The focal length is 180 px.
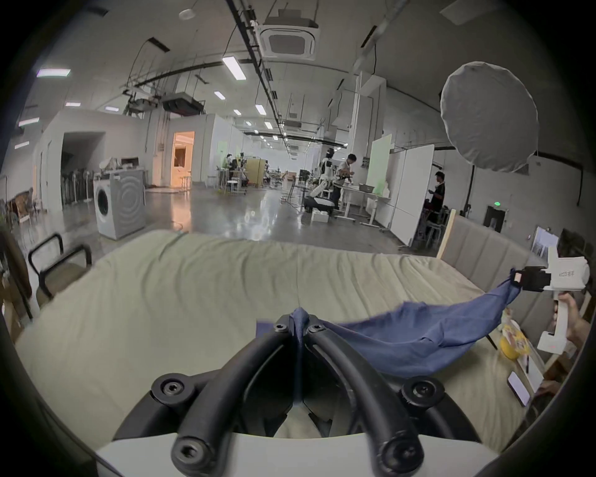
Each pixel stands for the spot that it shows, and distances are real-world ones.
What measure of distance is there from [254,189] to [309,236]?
4.697 metres

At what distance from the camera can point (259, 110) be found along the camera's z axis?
5.813 m

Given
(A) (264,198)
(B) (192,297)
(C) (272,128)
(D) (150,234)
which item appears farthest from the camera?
(C) (272,128)

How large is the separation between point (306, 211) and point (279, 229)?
145.9cm

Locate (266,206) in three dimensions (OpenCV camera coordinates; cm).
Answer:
(-80.3, -82.6, 430.2)

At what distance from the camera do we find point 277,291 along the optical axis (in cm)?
54.7

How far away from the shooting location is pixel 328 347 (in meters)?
0.072

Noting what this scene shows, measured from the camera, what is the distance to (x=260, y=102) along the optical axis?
558.7 cm

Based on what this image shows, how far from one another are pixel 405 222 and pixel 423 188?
2.280 ft

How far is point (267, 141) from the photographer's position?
6.339m

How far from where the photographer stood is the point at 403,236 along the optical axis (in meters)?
2.784

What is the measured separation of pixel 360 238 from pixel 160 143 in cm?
766.7

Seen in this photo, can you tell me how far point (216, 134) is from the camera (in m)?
5.567

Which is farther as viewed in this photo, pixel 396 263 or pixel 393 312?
pixel 396 263

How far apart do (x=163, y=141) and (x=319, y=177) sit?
6406 mm

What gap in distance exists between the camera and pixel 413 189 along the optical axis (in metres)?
2.535

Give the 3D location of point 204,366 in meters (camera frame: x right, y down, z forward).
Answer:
(-0.188, 0.256, 0.262)

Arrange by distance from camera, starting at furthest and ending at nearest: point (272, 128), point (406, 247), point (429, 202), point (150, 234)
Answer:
point (272, 128) → point (429, 202) → point (406, 247) → point (150, 234)

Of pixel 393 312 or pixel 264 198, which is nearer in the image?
pixel 393 312

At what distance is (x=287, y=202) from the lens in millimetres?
4949

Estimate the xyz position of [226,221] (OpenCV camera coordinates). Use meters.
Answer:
(-1.212, -0.292, 2.814)

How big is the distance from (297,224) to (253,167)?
4.311 meters

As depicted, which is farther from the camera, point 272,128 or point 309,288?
point 272,128
